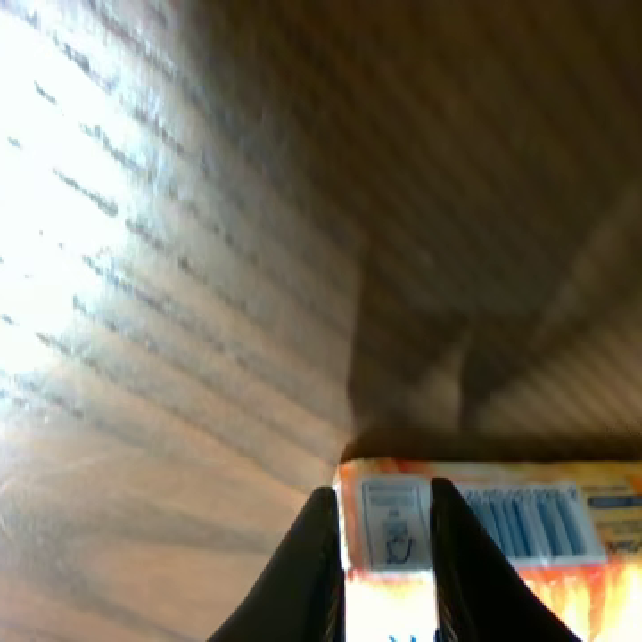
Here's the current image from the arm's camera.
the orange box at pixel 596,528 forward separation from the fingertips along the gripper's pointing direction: 11 millimeters.
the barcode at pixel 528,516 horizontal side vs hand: Right.
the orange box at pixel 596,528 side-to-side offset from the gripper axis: Right: 43 millimeters.
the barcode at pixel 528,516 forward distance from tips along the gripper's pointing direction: 12 millimeters.
